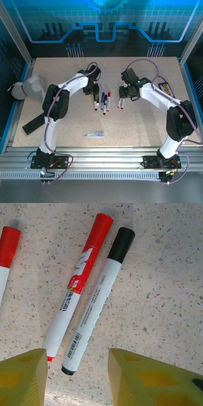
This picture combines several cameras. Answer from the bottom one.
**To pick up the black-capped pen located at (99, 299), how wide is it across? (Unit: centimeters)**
1.3 cm, roughly.

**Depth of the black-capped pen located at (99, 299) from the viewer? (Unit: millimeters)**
Close to 183 mm.

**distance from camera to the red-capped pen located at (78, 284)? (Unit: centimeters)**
18.5 cm from the camera.

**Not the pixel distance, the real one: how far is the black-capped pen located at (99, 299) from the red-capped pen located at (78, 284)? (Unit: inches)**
I'd say 0.9 in.

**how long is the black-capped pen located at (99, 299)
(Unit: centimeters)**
14.3 cm.

